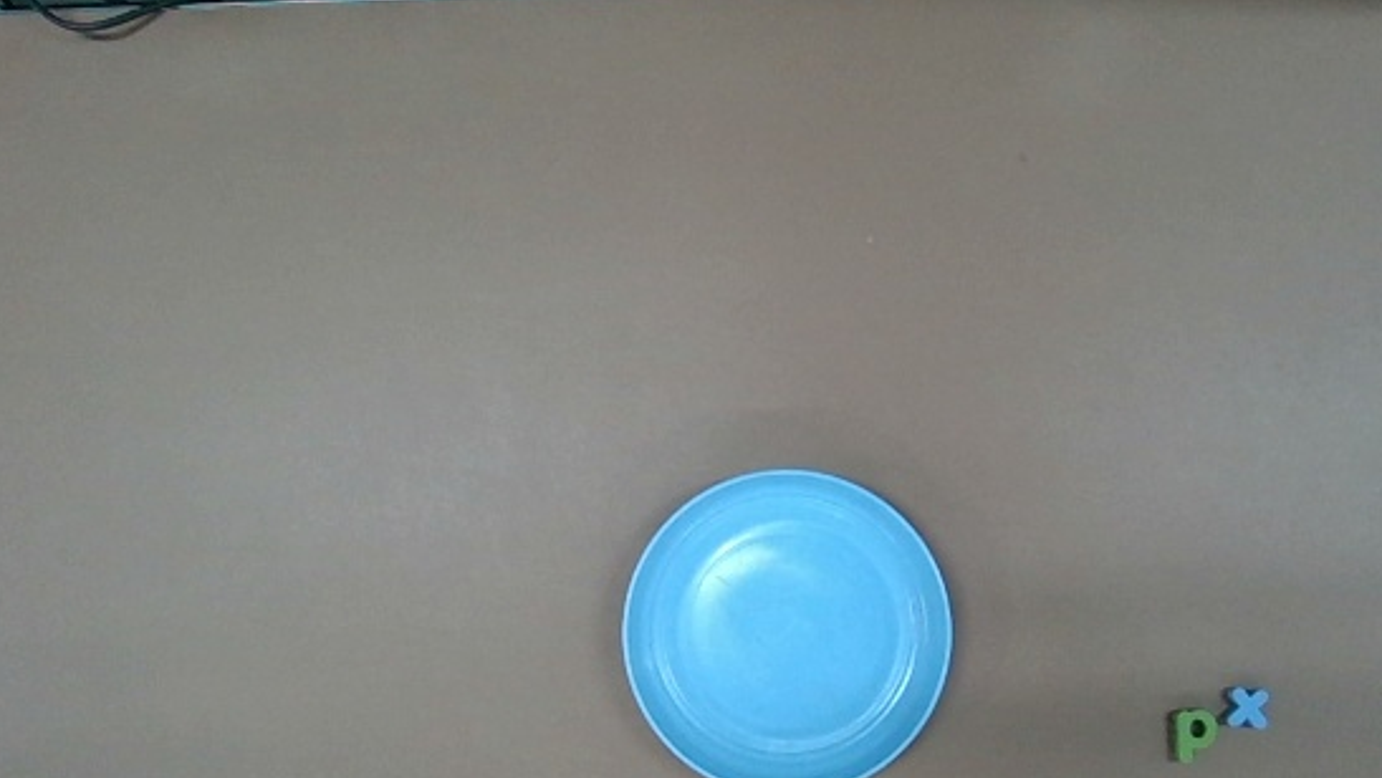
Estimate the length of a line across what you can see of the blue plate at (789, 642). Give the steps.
True span ≈ 19.9 cm
Opposite edges: (625, 634), (951, 634)
Span in the image = 951 − 625 = 326 px
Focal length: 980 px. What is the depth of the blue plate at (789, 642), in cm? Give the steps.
Distance from the camera = focal length × true span ÷ span in the image = 980 × 19.9 ÷ 326 = 59.8 cm
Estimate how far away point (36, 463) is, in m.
0.63
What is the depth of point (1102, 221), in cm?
62.0
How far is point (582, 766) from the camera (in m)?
0.62
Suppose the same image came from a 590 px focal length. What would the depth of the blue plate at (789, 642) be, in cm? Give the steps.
Distance from the camera = focal length × true span ÷ span in the image = 590 × 19.9 ÷ 326 = 36.0 cm
